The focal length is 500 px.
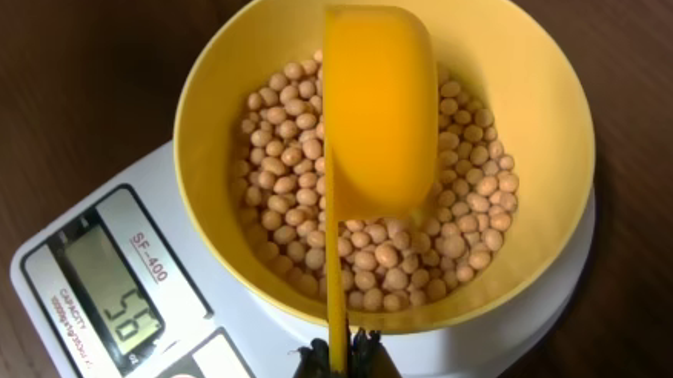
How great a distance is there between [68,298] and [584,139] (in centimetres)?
19.1

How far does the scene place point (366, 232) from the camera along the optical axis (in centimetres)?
16.7

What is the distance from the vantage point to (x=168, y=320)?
184 mm

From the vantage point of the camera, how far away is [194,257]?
0.191 metres

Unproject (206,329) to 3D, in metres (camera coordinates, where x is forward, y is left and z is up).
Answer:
(0.182, 0.048, -0.052)

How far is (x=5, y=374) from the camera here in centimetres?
19.6

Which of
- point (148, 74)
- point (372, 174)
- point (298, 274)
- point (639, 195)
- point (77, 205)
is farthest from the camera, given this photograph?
point (148, 74)

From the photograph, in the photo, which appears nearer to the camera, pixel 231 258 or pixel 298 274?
pixel 231 258

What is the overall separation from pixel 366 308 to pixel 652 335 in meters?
0.131

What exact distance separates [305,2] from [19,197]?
0.160 meters

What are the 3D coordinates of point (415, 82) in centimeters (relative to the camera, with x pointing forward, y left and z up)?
(13.0, -2.0, 2.7)

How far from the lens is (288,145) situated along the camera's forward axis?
173 mm

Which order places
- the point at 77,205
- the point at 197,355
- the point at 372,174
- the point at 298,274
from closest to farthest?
the point at 372,174, the point at 298,274, the point at 197,355, the point at 77,205

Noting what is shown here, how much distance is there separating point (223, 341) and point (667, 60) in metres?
0.249

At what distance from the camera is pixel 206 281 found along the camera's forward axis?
18.7cm

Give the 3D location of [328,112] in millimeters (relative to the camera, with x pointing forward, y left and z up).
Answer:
(129, 2, 19)

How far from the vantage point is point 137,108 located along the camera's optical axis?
9.52 inches

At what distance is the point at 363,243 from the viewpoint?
164mm

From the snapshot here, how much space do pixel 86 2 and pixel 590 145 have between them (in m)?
0.255

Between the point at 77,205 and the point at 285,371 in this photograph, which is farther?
the point at 77,205

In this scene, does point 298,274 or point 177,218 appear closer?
point 298,274

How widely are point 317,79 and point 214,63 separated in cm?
4.3

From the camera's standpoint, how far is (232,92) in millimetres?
164
